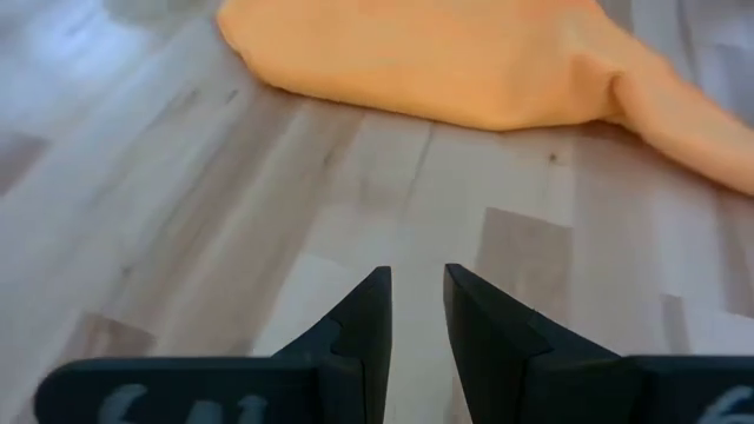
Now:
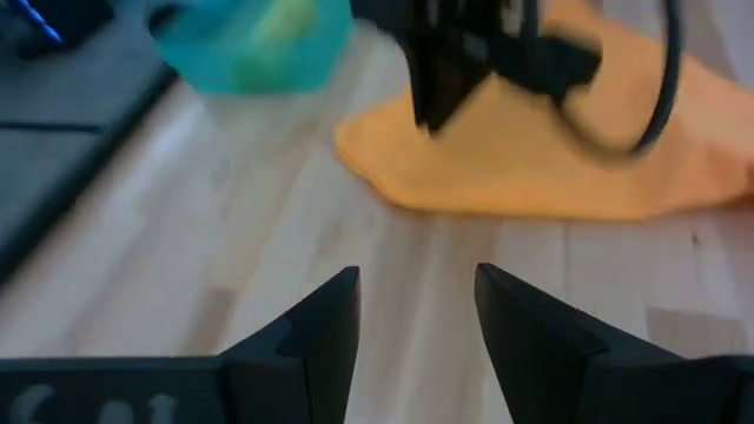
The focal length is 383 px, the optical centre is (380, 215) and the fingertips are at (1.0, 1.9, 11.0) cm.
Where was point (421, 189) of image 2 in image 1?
[291, 66]
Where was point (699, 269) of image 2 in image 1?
[548, 183]
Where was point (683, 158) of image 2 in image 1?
[553, 67]
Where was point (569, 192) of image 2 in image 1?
[440, 92]
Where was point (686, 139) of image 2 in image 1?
[560, 49]
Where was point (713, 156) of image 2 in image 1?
[581, 70]
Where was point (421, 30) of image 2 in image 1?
out of view
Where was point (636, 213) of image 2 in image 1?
[500, 121]
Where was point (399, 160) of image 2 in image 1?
[276, 31]
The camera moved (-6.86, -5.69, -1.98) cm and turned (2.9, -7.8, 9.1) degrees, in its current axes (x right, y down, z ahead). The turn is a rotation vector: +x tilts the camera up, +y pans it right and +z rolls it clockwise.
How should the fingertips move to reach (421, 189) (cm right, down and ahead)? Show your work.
Match in image 1: (291, 66)
Lens distortion: small
Without the rotation = (291, 66) rotated by (-2.9, 7.8, -9.1) degrees = (326, 102)
Shift in x = 326 - 421 = -95 px
Pixels from centre = 326 - 380 = -54 px
Depth = (focal length * move right - pixels from centre * move ahead) / shift = (383 * (-6.86) - (-54) * (-1.98)) / (-95) = (-2627.38 - 106.92) / (-95) = -2734.3 / (-95) = 28.8 cm
Right of the camera = (x - centre x) * depth / focal length = (421 - 380) * 28.8 / 383 = 3.1 cm
Down from the camera = (y - centre y) * depth / focal length = (189 - 215) * 28.8 / 383 = -2.0 cm
Offset = (right, down, depth) - fingertips = (3.1, -2.0, 28.8) - (1.0, 1.9, 11.0) = (2.1, -3.9, 17.8) cm
Between the fingers? no
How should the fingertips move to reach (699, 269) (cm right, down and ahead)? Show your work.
Match in image 1: (548, 183)
Lens distortion: small
Without the rotation = (548, 183) rotated by (-2.9, 7.8, -9.1) degrees = (607, 169)
Shift in y = 169 - 269 = -100 px
Pixels from centre = 169 - 215 = -46 px
Depth = (focal length * move down - pixels from centre * move ahead) / shift = (383 * (-5.69) - (-46) * (-1.98)) / (-100) = (-2179.27 - 91.08) / (-100) = -2270.35 / (-100) = 22.7 cm
Right of the camera ~ 19.2 cm
Down from the camera ~ 3.2 cm
Offset = (right, down, depth) - fingertips = (19.2, 3.2, 22.7) - (1.0, 1.9, 11.0) = (18.2, 1.3, 11.7) cm
Between the fingers? no
